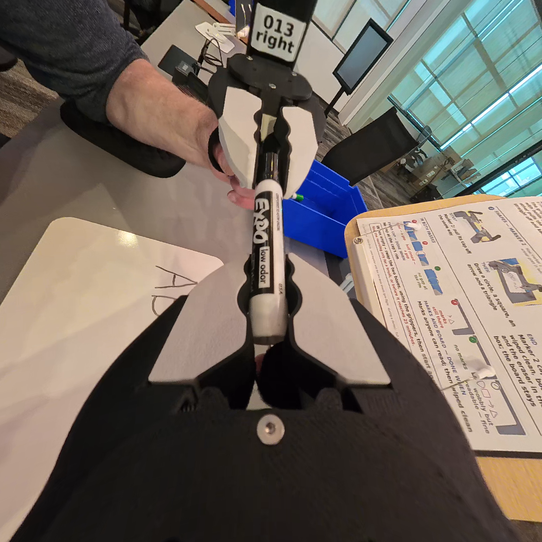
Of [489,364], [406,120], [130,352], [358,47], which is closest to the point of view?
[130,352]

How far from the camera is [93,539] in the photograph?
0.118ft

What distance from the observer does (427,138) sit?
4.927 metres

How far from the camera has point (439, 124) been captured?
479.5 centimetres

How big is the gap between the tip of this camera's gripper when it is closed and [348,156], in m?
1.418

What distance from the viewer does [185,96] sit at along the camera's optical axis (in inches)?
12.05

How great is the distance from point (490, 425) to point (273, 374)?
0.738 ft

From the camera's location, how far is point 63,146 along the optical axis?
33.8 centimetres

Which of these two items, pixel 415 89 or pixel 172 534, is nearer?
pixel 172 534

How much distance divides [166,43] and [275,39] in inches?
39.77

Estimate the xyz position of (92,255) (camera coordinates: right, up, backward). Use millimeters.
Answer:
(-225, 19, -286)

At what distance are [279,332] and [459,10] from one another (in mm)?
5896

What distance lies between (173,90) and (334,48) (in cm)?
527.3

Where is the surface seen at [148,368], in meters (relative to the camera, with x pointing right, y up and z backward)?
(-0.035, -0.028, -0.065)

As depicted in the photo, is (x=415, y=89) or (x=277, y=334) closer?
(x=277, y=334)

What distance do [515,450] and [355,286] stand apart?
193 mm

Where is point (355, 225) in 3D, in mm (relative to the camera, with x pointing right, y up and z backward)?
(132, 72, -356)

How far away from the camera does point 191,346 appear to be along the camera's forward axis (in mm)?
72

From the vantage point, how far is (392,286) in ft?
0.925

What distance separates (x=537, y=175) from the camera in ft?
14.178

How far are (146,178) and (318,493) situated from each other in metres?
0.461

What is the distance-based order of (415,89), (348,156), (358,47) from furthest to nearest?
(415,89) → (358,47) → (348,156)

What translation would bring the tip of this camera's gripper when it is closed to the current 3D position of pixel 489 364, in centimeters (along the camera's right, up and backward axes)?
(21.2, -9.8, -7.5)

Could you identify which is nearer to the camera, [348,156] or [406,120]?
[348,156]

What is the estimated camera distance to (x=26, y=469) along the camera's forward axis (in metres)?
0.183

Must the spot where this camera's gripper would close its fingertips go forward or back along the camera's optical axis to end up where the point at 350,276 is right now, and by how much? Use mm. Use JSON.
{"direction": "forward", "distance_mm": 200}

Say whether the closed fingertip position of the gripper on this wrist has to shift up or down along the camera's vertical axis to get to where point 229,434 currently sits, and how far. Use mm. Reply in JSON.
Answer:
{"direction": "down", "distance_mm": 43}
